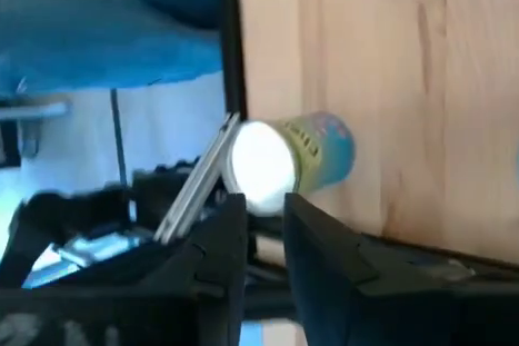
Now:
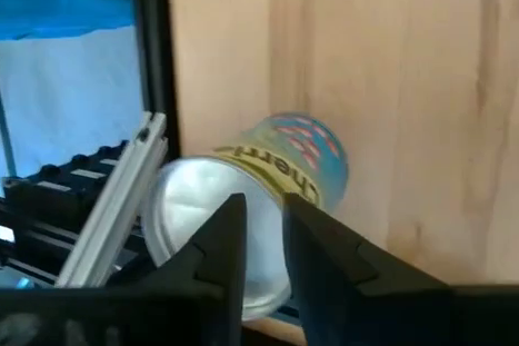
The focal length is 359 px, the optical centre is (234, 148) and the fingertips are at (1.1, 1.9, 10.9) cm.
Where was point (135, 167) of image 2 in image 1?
[216, 148]
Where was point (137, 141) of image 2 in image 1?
[220, 131]
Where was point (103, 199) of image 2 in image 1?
[193, 173]
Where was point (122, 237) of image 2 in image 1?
[203, 197]
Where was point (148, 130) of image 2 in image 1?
[227, 124]
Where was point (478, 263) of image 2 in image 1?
[440, 198]
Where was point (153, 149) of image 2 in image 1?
[230, 137]
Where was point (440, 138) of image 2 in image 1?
[405, 115]
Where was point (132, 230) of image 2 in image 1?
[213, 189]
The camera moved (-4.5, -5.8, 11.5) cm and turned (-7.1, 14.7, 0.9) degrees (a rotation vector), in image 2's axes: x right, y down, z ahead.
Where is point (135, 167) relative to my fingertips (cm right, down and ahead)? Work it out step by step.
Same point in image 1: (216, 148)
Lens distortion: small
Corrected for the turn = (216, 148) rotated by (7.1, -14.7, -0.9) degrees = (119, 103)
Parallax in y = 103 - 167 = -64 px
Pixels from centre = 103 - 148 = -45 px
Depth = (focal length * move down - pixels from centre * move ahead) / parallax = (359 * (-5.8) - (-45) * 11.5) / (-64) = (-2082.2 - (-517.5)) / (-64) = -1564.7 / (-64) = 24.4 cm
Right of the camera = (x - centre x) * depth / focal length = (135 - 234) * 24.4 / 359 = -6.7 cm
Down from the camera = (y - centre y) * depth / focal length = (167 - 148) * 24.4 / 359 = 1.3 cm
Offset = (right, down, depth) - fingertips = (-6.7, 1.3, 24.4) - (1.1, 1.9, 10.9) = (-7.8, -0.6, 13.5) cm
Between the fingers? no
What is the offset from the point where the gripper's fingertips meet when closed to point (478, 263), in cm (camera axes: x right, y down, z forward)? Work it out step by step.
Same point in image 1: (440, 198)
Lens distortion: small
Corrected for the turn = (440, 198) rotated by (7.1, -14.7, -0.9) degrees = (330, 148)
Parallax in x = 330 - 478 = -148 px
Pixels from centre = 330 - 234 = 96 px
Depth = (focal length * move right - pixels from centre * move ahead) / parallax = (359 * (-4.5) - 96 * 11.5) / (-148) = (-1615.5 - 1104) / (-148) = -2719.5 / (-148) = 18.4 cm
Right of the camera ~ 12.7 cm
Down from the camera ~ 6.0 cm
Offset = (right, down, depth) - fingertips = (12.7, 6.0, 18.4) - (1.1, 1.9, 10.9) = (11.6, 4.1, 7.5) cm
Between the fingers? no
